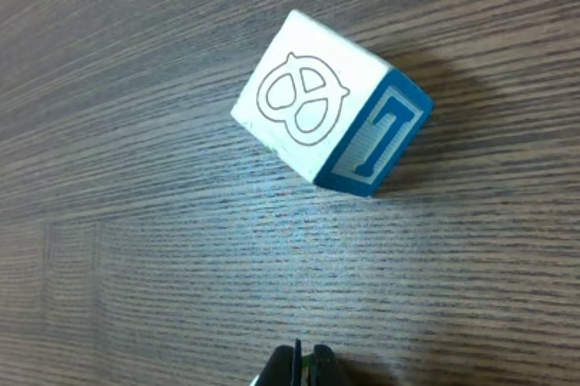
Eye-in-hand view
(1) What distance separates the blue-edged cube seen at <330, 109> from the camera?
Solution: Around 9.7 cm.
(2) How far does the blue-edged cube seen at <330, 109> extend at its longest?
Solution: Around 4.2 cm.
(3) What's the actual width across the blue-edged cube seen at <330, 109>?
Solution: Around 2.9 cm.
